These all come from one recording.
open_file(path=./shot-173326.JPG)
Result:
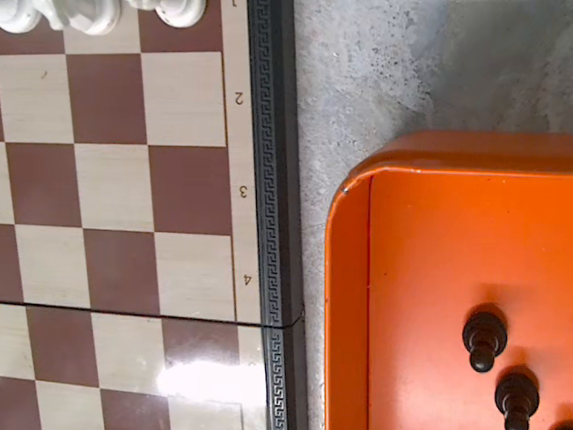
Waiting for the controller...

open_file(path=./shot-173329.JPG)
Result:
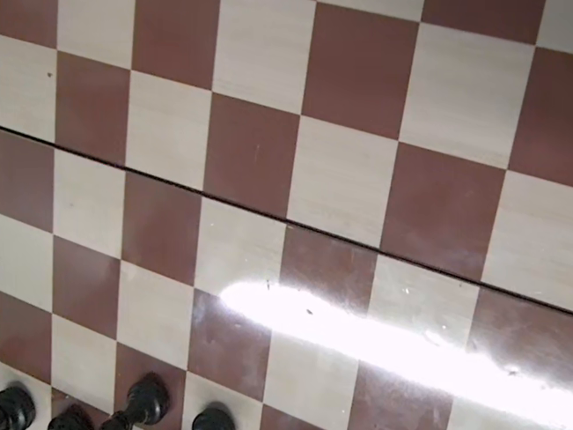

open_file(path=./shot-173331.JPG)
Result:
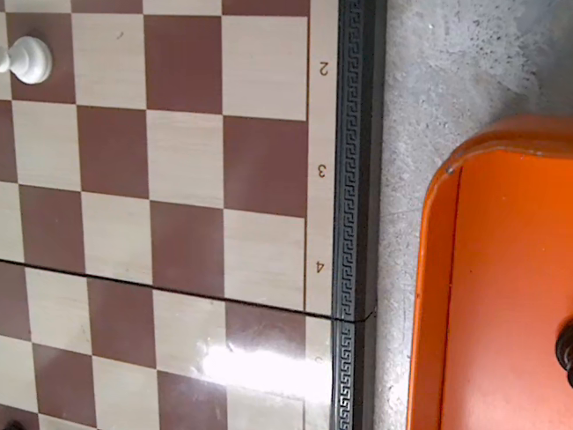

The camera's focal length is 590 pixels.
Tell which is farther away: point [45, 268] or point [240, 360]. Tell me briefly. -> That's point [45, 268].
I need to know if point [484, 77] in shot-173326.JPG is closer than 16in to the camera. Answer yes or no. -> Yes.
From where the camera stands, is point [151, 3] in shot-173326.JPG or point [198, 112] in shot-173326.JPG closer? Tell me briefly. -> Should be point [151, 3] in shot-173326.JPG.
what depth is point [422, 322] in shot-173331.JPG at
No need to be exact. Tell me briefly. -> It's 6in away.
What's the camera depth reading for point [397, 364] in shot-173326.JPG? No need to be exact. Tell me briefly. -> I'd estimate 9in.
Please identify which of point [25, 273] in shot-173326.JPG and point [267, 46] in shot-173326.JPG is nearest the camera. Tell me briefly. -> That's point [267, 46] in shot-173326.JPG.
